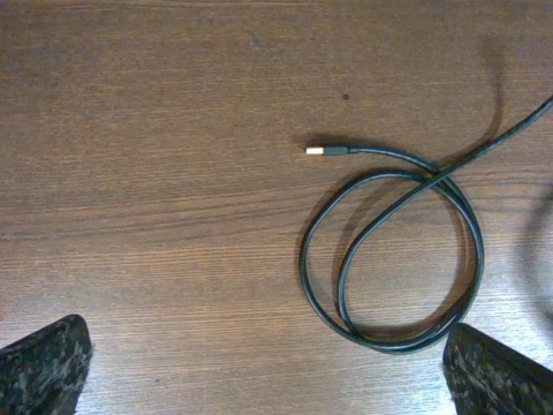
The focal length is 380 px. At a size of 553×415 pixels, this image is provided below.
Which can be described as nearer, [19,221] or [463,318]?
[19,221]

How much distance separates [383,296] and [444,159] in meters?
0.116

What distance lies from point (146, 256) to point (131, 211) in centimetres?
3.5

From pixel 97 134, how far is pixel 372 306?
0.245m

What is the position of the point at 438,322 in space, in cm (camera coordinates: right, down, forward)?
(12.8, 9.1, 29.5)

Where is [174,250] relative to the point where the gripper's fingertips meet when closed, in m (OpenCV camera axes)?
(-0.075, -0.001, 0.186)

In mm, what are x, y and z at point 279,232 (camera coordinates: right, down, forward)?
(2, 19, 284)

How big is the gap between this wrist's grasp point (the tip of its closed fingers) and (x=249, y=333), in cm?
20.4

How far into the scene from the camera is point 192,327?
285mm

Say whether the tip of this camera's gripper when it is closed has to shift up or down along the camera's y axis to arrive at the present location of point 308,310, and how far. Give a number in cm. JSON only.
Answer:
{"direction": "down", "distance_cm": 4.6}

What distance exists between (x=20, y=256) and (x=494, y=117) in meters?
0.375

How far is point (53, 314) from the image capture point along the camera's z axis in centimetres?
27.8

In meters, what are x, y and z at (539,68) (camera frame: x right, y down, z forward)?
(0.204, -0.108, 0.288)

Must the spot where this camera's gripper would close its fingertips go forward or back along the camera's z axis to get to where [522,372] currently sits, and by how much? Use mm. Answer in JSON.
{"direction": "back", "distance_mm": 26}

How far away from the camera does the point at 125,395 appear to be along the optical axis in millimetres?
285

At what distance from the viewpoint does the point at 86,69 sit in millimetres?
270

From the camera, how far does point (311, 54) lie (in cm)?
27.8

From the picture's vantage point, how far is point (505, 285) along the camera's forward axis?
297 millimetres

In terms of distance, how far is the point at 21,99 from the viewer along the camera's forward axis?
0.881 feet

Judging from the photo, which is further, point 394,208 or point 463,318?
point 463,318

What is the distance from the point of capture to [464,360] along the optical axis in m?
0.088

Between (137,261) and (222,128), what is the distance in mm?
118

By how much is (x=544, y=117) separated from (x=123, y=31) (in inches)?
12.84

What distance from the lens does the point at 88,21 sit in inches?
10.55
